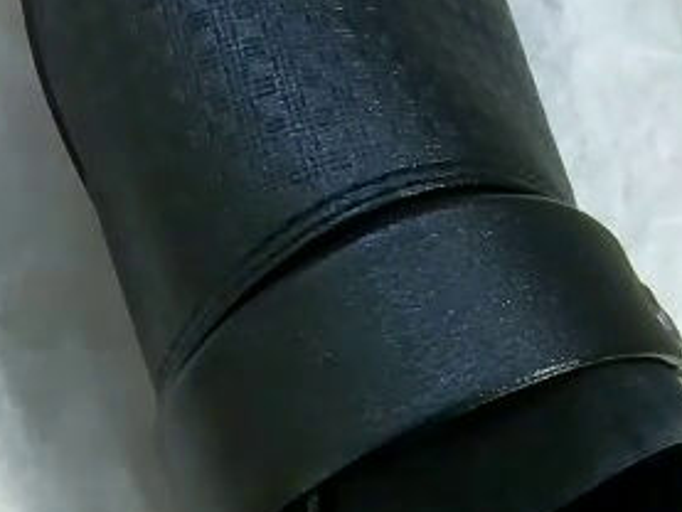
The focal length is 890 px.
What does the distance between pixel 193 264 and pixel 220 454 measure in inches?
0.93

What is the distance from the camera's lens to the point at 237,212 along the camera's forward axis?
0.104 meters

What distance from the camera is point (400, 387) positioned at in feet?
0.293

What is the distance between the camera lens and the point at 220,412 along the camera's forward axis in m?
0.100

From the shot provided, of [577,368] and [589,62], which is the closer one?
[577,368]

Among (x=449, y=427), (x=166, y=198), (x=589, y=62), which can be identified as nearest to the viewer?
(x=449, y=427)

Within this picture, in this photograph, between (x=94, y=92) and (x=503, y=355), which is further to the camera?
(x=94, y=92)

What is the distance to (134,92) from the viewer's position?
0.113 meters

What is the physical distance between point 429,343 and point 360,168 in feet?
0.075

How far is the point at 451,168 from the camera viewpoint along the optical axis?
0.104 m

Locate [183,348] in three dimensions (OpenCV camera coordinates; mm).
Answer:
(-19, 11, 107)

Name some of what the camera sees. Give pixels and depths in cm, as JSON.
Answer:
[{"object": "shoe", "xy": [313, 129], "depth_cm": 10.4}]

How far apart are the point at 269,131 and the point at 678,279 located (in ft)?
0.502

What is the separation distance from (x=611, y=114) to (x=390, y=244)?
13.4 centimetres

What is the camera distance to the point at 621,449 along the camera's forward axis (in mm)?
90

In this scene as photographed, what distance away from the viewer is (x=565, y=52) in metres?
0.205

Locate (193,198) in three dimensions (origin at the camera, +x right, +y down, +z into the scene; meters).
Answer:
(-0.018, -0.007, 0.107)

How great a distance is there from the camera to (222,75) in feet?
0.353
